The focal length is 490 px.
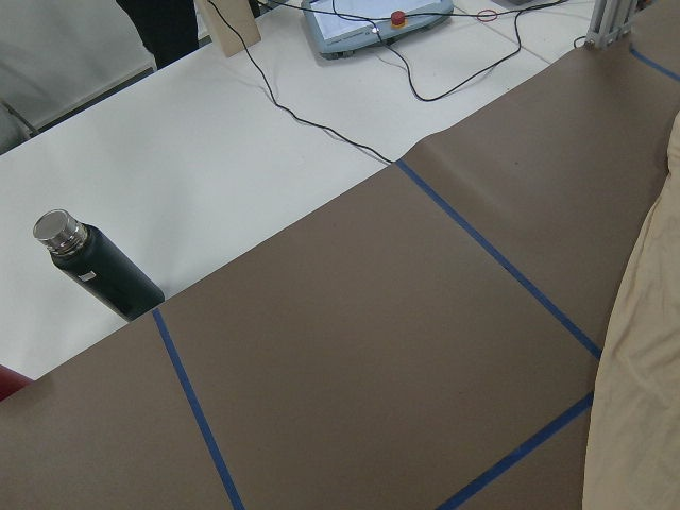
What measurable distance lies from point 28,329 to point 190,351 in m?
0.378

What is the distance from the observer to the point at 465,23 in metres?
1.036

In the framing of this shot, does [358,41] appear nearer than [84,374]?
No

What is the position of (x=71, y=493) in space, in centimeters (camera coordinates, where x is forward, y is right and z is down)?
(55.0, -30.1, 26.4)

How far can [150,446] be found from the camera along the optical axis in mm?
562

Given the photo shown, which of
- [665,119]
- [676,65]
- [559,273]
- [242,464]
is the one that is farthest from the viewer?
[676,65]

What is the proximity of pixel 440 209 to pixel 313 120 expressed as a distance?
40.6 cm

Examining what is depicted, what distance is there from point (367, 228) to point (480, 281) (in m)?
0.165

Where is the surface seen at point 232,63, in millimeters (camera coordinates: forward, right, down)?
(1112, -244, -438)

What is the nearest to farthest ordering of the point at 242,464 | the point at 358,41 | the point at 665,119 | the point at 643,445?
the point at 643,445, the point at 242,464, the point at 665,119, the point at 358,41

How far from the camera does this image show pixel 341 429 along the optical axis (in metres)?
0.532

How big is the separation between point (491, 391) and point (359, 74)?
720 mm

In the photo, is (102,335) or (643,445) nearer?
(643,445)

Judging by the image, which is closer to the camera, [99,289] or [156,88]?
[99,289]

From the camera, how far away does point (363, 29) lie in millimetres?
1028

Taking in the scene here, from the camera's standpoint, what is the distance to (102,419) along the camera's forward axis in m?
0.591

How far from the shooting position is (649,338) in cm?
51.8

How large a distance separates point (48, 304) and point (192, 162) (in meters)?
0.360

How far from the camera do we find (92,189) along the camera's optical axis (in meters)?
0.972

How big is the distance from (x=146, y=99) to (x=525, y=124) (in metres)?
0.816

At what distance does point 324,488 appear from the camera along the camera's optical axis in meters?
0.504

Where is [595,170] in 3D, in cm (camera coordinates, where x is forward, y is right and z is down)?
(64.8, 33.5, -11.5)

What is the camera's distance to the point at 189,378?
59.8cm
